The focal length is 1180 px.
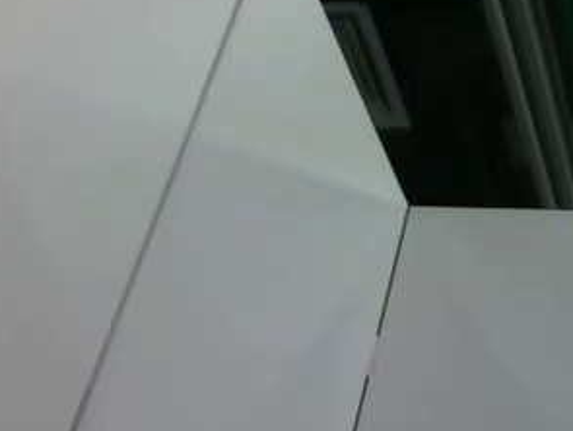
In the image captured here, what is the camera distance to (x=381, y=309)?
115.3 cm

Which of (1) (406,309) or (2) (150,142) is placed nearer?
(2) (150,142)

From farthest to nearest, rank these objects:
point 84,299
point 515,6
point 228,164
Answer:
point 515,6, point 228,164, point 84,299

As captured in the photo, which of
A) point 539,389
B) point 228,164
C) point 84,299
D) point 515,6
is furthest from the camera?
point 515,6

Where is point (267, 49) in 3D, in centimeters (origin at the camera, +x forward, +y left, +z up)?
(92.2, 1.5, 13.0)

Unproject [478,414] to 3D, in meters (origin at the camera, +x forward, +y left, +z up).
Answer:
(1.066, -0.174, -0.180)

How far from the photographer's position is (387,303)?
1157 mm

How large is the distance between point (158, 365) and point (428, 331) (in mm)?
425

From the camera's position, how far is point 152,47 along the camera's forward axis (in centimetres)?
75.2

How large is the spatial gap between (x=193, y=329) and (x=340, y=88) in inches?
13.23

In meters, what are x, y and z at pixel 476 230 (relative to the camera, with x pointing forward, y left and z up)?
(1.198, -0.194, -0.015)

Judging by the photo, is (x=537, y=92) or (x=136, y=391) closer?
(x=136, y=391)

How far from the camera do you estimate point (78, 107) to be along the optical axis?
677mm

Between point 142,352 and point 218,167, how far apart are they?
0.156m

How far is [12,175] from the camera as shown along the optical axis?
623 mm

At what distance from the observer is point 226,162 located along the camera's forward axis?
85.6 cm

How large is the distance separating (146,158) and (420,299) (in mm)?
483

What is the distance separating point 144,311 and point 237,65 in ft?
0.715

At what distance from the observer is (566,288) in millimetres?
1128

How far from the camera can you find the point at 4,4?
2.014 ft

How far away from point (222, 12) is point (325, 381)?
0.348 metres

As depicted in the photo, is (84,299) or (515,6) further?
(515,6)

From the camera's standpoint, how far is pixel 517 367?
3.563 feet
